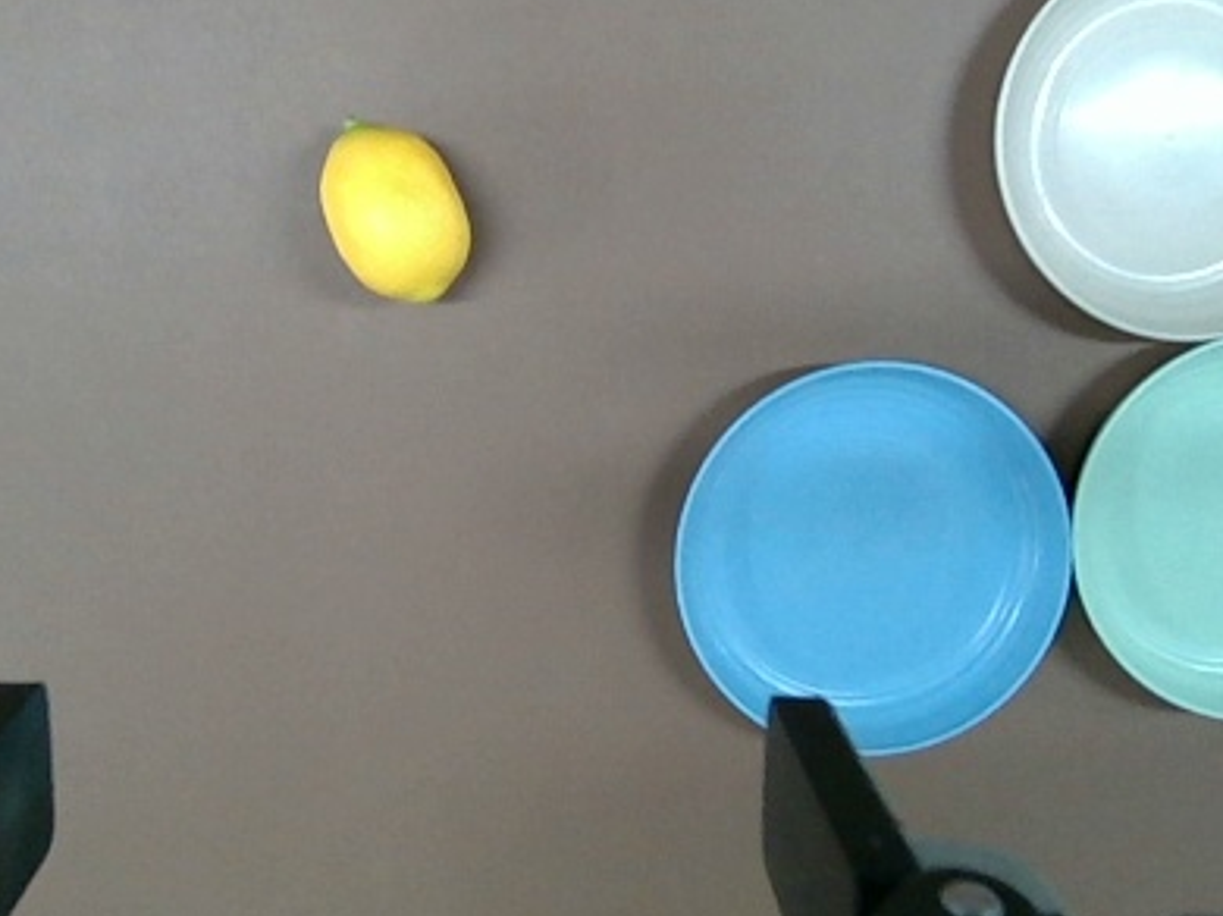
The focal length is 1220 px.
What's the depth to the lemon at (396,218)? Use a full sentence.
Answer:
The distance between the camera and the lemon at (396,218) comes out to 54.8cm.
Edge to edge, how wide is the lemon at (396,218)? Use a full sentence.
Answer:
Edge to edge, the lemon at (396,218) spans 6.5cm.
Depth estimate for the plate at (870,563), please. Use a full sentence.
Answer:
Measured from the camera, the plate at (870,563) is 61.3cm away.
